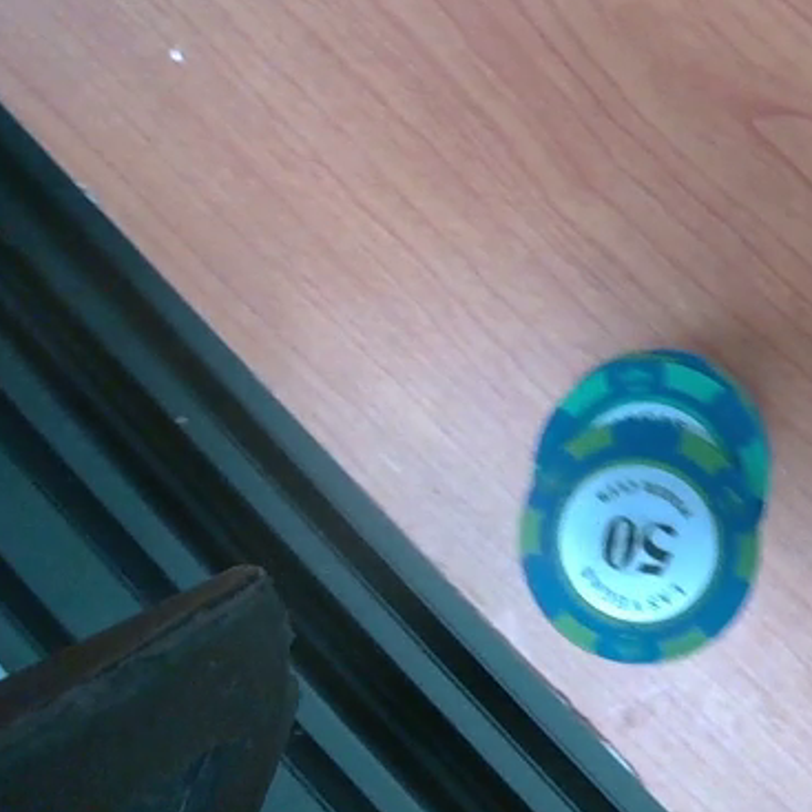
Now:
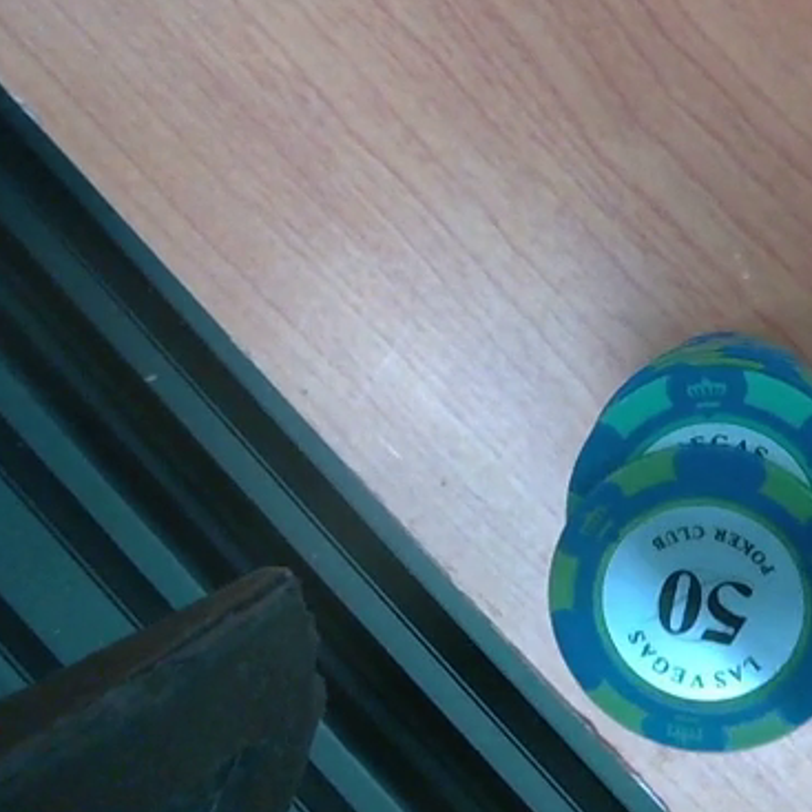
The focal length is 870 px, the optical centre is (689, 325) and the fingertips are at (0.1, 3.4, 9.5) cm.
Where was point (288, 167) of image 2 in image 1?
[306, 232]
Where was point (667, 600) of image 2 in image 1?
[609, 542]
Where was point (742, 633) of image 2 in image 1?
[669, 566]
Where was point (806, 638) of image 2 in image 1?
[717, 565]
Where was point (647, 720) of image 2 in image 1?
[598, 640]
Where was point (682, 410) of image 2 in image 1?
[618, 394]
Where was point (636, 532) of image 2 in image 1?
[584, 488]
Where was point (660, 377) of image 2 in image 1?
[601, 371]
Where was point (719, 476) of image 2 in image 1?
[646, 441]
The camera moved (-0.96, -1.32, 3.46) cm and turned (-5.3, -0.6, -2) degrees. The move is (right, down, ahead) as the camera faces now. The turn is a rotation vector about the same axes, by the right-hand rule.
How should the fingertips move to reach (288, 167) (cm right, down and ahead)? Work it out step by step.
In image 1: (306, 232)
Lens distortion: small
Without the rotation = (306, 232) rotated by (5.3, 0.6, 2) degrees = (316, 137)
Parallax in y = 137 - 167 = -30 px
Pixels from centre = 137 - 325 = -188 px
Depth = (focal length * move down - pixels from centre * move ahead) / parallax = (870 * (-1.32) - (-188) * 3.46) / (-30) = (-1148.4 - (-650.48)) / (-30) = -497.92 / (-30) = 16.6 cm
Right of the camera = (x - centre x) * depth / focal length = (288 - 689) * 16.6 / 870 = -7.7 cm
Down from the camera = (y - centre y) * depth / focal length = (167 - 325) * 16.6 / 870 = -3.0 cm
From the fingertips = (right, down, depth) - fingertips = (-7.7, -3.0, 16.6) - (0.1, 3.4, 9.5) = (-7.8, -6.4, 7.1) cm
Between the fingers? no
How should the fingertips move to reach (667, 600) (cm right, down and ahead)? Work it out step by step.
In image 1: (609, 542)
Lens distortion: small
Without the rotation = (609, 542) rotated by (5.3, 0.6, 2) degrees = (614, 455)
Parallax in y = 455 - 600 = -145 px
Pixels from centre = 455 - 325 = 130 px
Depth = (focal length * move down - pixels from centre * move ahead) / parallax = (870 * (-1.32) - 130 * 3.46) / (-145) = (-1148.4 - 449.8) / (-145) = -1598.2 / (-145) = 11.0 cm
Right of the camera = (x - centre x) * depth / focal length = (667 - 689) * 11.0 / 870 = -0.3 cm
Down from the camera = (y - centre y) * depth / focal length = (600 - 325) * 11.0 / 870 = 3.5 cm
From the fingertips = (right, down, depth) - fingertips = (-0.3, 3.5, 11.0) - (0.1, 3.4, 9.5) = (-0.4, 0.1, 1.5) cm
Between the fingers? maybe
